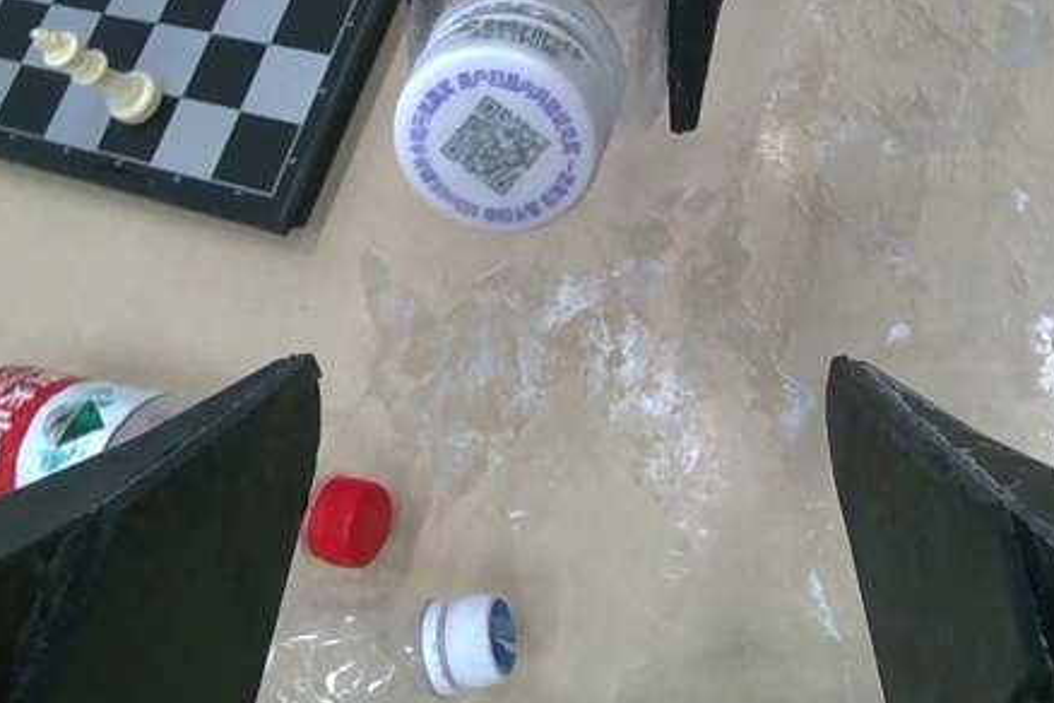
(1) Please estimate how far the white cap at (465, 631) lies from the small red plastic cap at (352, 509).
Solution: 0.062 meters
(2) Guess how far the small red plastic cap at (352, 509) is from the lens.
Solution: 0.338 meters
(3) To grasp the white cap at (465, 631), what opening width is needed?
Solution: 0.032 meters
